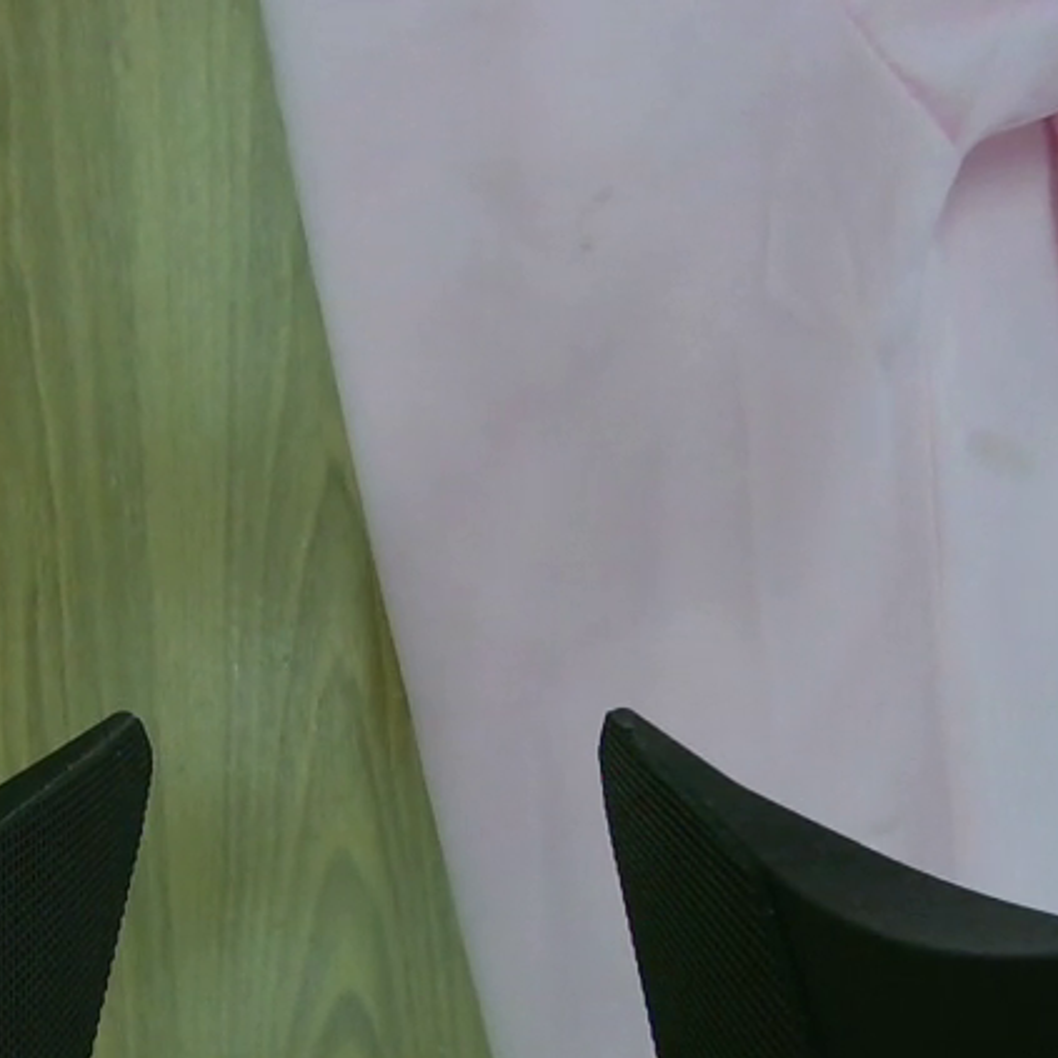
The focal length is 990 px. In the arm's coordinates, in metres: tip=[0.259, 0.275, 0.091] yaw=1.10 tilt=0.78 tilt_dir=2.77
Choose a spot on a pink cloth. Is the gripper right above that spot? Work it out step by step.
Pink cloth: pixel (741, 436)
Going straight down, the gripper lands at: (410, 660)
Offset right in the image ~ 0.070 m
Offset up in the image ~ 0.049 m
Image right, in the arm's axes = (cos(yaw), sin(yaw)) = (cos(1.10), sin(1.10)) = (0.454, 0.891)
Image up, in the arm's axes = (-sin(yaw), cos(yaw)) = (-0.891, 0.454)
Move = offset right * image right + offset up * image up = 0.070 * (0.454, 0.891) + 0.049 * (-0.891, 0.454) = (-0.012, 0.085) m
Goal = tip + move = (0.259, 0.275) + (-0.012, 0.085) = (0.247, 0.360) m
Length of the move = sqrt((-0.012)**2 + 0.085**2) = 0.086 m
Lined up (within 0.02 m)? 0.086 >= 0.02, so no
